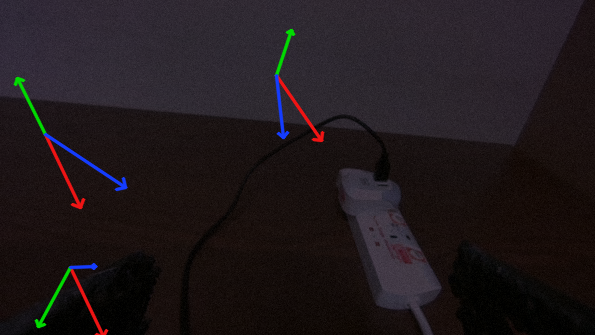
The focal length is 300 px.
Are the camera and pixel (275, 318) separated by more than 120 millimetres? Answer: Yes
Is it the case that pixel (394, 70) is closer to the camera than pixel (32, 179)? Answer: No
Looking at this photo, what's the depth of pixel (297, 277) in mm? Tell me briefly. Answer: Roughly 294 millimetres from the viewpoint.
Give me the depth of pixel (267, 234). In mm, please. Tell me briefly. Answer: Its depth is about 341 millimetres.
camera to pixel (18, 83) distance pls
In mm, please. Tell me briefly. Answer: It's 548 millimetres away.
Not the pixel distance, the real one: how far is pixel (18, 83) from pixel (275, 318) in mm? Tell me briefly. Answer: I'd say 637 millimetres.
